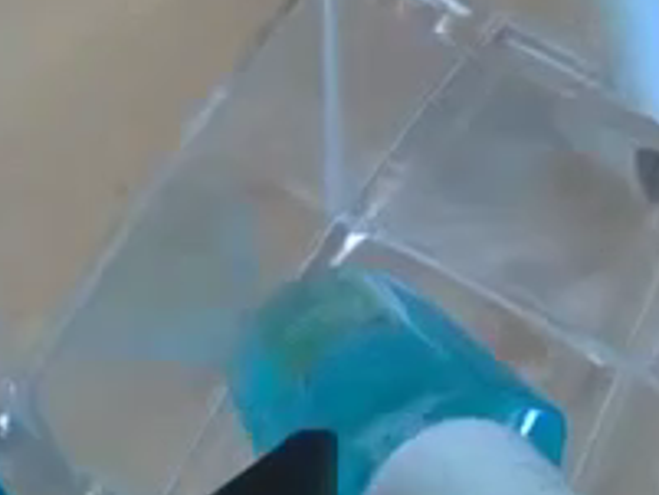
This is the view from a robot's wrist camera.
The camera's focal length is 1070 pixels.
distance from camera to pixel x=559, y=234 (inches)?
7in

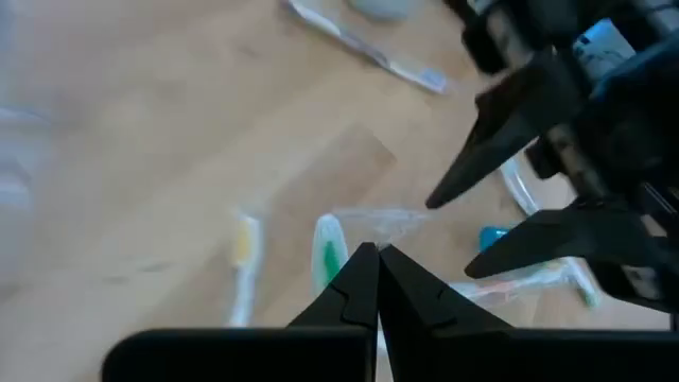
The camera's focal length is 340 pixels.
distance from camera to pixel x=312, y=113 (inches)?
11in

